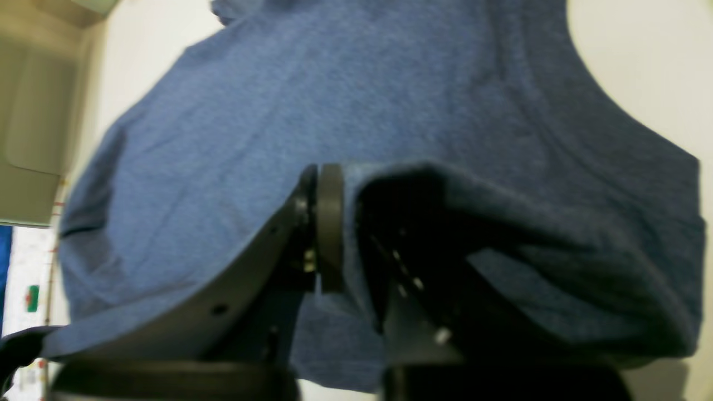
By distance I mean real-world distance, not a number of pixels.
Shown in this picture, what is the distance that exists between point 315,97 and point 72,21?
75.9cm

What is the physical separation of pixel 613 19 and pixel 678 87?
0.158ft

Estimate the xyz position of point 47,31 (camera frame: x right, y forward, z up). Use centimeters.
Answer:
(-63.4, 60.9, 34.6)

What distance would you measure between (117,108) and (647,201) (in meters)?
0.67

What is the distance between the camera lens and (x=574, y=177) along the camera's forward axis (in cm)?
15.6

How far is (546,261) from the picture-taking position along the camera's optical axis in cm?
13.9

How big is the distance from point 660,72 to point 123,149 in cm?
57.7

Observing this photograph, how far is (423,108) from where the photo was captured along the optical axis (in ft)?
0.68

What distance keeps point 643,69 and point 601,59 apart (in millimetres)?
19

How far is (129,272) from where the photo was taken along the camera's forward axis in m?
0.38

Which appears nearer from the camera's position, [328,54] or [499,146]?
[499,146]

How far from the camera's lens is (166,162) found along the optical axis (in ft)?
1.26

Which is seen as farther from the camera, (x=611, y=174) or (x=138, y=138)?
(x=138, y=138)

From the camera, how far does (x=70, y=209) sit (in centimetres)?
43.4

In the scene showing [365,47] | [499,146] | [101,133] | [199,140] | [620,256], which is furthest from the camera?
[101,133]

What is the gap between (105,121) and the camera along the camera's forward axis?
0.53m

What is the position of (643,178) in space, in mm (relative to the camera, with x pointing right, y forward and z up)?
(132, 140, 10)

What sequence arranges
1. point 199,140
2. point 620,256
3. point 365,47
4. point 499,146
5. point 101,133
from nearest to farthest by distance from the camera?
point 620,256, point 499,146, point 365,47, point 199,140, point 101,133

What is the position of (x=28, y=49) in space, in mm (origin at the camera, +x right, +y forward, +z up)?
(-642, 580, 294)

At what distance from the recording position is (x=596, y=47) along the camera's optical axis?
0.521 feet

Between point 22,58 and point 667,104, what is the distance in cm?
92.6

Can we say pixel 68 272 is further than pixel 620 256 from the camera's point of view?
Yes

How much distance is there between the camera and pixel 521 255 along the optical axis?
0.15 meters
